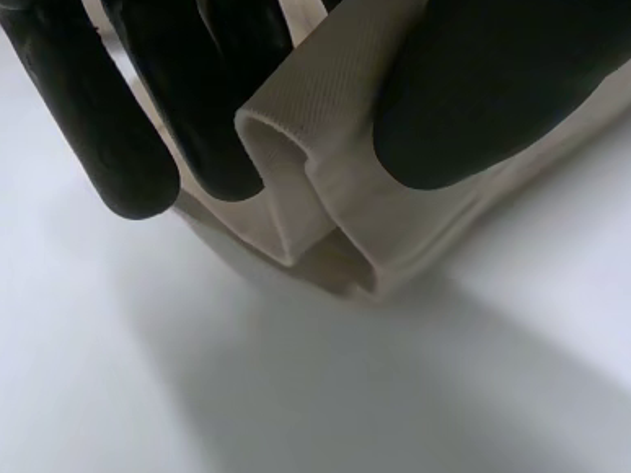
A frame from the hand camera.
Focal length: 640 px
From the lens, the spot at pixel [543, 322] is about 16.8 cm away.
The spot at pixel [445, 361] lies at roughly 17.1 cm from the camera.
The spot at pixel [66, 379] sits 22.0 cm from the camera.
